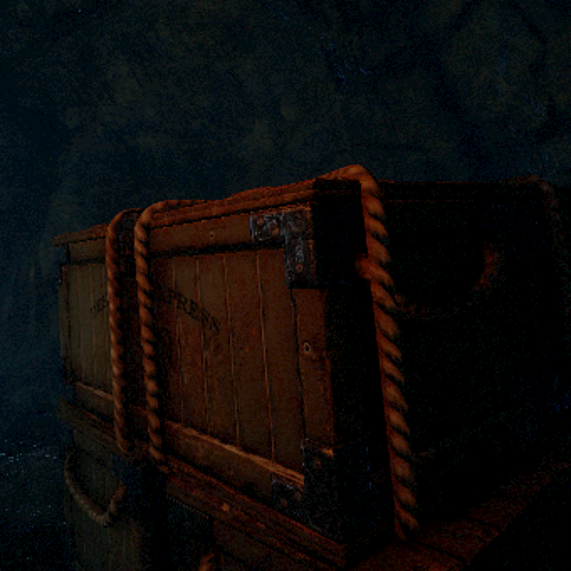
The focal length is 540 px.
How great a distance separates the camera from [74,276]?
2694mm

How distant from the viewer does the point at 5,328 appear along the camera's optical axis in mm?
6934

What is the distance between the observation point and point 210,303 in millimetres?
1743

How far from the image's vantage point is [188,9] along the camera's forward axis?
18.9ft

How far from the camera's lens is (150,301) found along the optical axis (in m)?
1.95

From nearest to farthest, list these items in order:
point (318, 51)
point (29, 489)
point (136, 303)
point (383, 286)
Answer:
point (383, 286) → point (136, 303) → point (29, 489) → point (318, 51)

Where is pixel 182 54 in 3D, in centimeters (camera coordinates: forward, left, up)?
(621, 129, 286)

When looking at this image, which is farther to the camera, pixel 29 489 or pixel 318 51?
pixel 318 51

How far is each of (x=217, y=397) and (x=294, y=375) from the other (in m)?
0.40

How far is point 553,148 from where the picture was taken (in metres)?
4.87

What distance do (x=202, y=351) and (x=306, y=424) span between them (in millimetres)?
522

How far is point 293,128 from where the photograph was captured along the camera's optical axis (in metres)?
6.62

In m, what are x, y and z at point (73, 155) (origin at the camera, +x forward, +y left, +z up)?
(7.16, 3.00, 1.83)

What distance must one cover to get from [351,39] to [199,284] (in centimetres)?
427

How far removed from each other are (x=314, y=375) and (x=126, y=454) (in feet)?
3.77

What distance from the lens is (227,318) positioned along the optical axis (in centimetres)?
168

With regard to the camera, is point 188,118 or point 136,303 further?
point 188,118

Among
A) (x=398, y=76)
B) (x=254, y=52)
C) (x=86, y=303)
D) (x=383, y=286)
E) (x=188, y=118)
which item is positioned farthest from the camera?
(x=188, y=118)

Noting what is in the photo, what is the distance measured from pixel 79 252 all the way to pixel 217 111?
474cm

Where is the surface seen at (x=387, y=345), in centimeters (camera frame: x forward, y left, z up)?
(140, -25, -14)

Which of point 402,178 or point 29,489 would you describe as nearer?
point 29,489

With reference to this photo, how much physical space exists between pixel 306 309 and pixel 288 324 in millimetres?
115

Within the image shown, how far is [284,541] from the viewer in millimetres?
1547
